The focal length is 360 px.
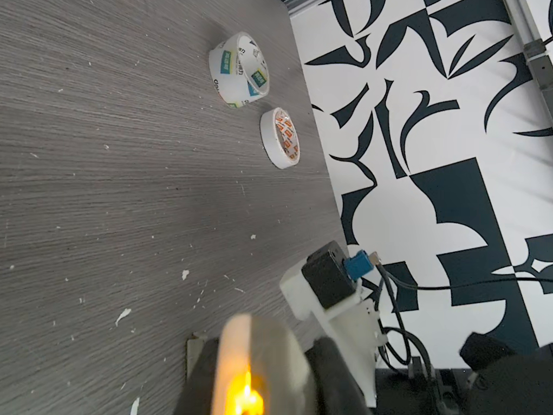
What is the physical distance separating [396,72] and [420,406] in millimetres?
706

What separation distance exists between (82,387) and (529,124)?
80.6 centimetres

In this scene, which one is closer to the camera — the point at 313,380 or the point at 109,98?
the point at 313,380

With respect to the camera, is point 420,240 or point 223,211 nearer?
point 223,211

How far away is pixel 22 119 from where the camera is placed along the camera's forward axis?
9.46 inches

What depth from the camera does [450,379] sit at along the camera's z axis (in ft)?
0.844

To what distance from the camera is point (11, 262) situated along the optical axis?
0.223 metres

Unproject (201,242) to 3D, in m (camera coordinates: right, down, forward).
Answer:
(-0.078, 0.031, 0.383)

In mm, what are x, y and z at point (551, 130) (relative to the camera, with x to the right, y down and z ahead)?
(517, -140, 687)

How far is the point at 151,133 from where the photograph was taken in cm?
34.8

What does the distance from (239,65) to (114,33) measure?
0.536 ft

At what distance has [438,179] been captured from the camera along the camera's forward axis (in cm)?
78.0

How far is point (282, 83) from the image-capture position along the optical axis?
0.697m

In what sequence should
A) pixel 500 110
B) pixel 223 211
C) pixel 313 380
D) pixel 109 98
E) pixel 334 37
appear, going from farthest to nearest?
pixel 334 37 → pixel 500 110 → pixel 223 211 → pixel 109 98 → pixel 313 380

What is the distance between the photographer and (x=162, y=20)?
1.304 feet

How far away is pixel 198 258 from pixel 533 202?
26.05 inches

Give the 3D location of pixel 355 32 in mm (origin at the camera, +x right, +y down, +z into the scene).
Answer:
(189, -397, 835)

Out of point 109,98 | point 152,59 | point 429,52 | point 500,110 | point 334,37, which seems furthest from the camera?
point 334,37

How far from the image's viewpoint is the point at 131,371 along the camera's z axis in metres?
0.286

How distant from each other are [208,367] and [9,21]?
289mm

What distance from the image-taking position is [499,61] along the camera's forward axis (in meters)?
0.714

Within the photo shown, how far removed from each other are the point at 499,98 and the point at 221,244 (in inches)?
25.15

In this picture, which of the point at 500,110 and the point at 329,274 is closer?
the point at 329,274
